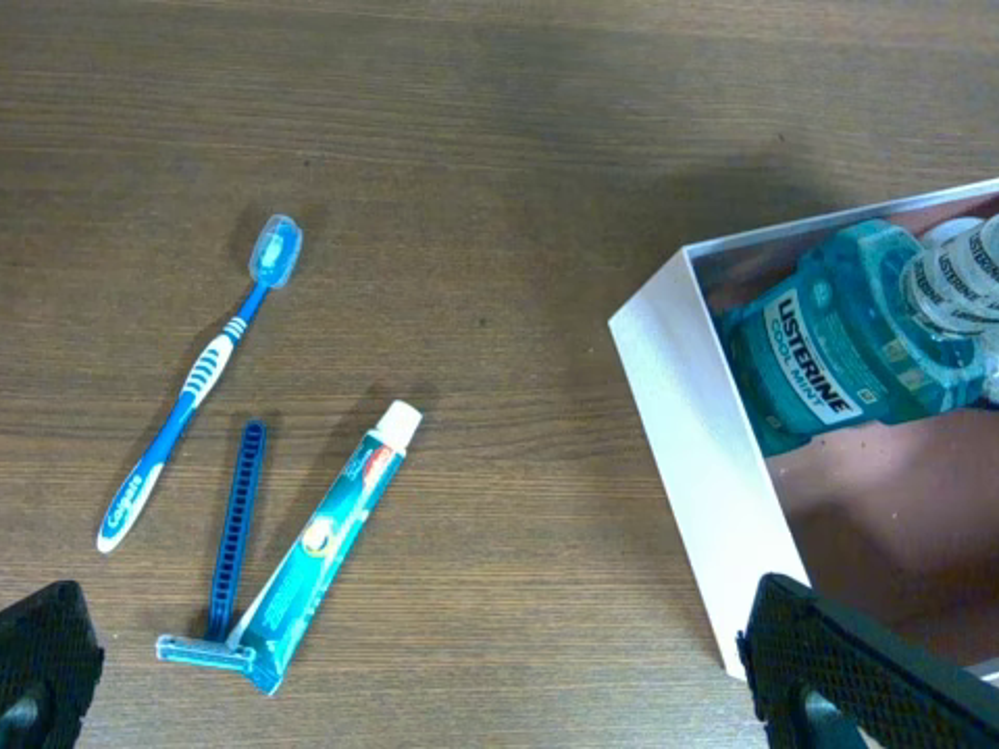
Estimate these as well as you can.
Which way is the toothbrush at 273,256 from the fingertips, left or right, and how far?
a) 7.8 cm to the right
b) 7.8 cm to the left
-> b
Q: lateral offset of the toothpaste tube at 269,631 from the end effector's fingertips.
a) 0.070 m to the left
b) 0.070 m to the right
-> a
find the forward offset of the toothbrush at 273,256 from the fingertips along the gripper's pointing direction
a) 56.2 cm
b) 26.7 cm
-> b
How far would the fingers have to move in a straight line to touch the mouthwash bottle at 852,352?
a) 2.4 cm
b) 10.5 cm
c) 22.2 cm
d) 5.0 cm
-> c
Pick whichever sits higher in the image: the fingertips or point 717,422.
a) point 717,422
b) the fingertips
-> a
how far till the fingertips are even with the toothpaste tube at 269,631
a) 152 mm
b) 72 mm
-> a
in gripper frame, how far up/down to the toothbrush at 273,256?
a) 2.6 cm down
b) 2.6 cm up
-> a
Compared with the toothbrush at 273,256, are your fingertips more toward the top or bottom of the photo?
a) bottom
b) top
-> a
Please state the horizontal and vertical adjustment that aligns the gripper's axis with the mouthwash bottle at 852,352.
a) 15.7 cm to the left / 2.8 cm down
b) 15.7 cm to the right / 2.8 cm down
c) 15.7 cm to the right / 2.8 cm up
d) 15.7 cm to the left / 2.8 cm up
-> b
